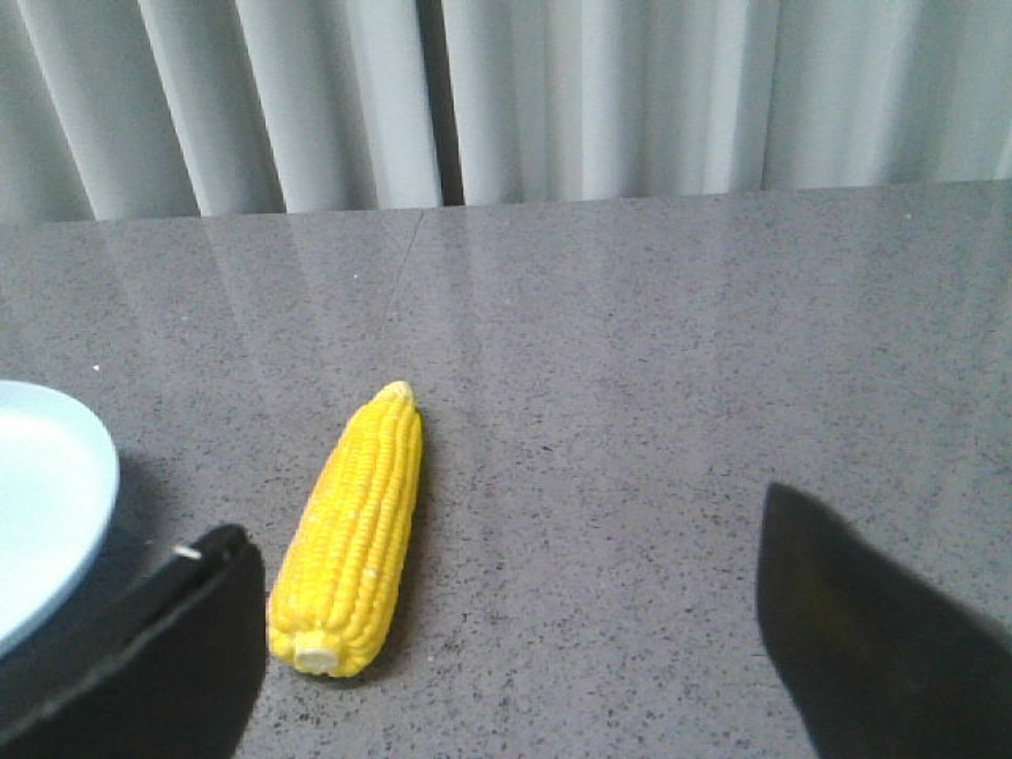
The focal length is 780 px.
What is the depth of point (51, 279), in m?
0.676
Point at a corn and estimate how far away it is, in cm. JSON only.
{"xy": [332, 601], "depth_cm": 30.6}
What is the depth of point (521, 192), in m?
0.767
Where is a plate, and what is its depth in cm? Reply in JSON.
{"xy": [57, 451], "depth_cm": 45.1}
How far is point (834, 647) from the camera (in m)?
0.094
